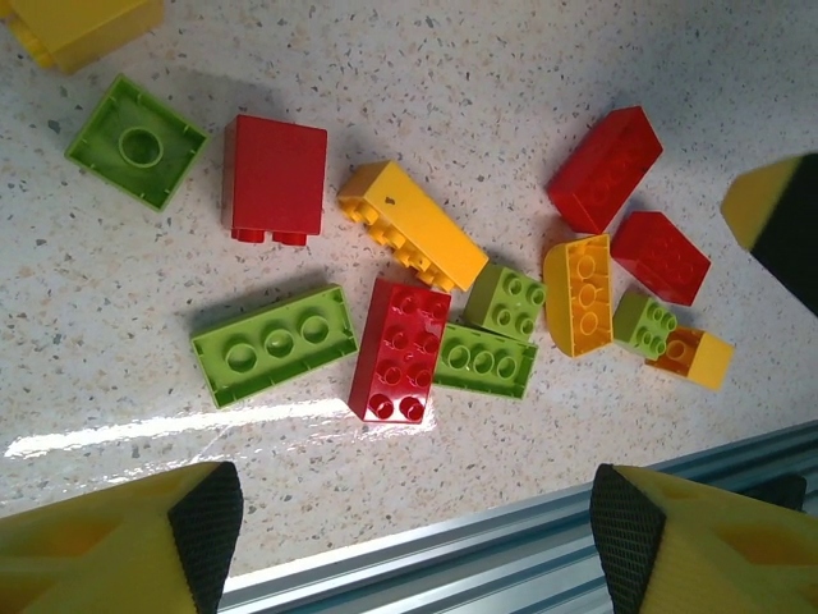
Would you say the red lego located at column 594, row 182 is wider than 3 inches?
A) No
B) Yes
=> A)
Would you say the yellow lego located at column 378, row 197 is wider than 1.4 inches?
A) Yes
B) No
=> B)
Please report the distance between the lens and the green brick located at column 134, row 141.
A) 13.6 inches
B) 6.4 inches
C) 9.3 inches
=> B)
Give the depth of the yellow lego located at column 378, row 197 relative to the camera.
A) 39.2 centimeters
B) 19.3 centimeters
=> B)
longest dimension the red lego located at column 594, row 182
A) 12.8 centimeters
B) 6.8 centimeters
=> B)
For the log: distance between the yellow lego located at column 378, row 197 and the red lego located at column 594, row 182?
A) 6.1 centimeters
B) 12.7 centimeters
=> B)
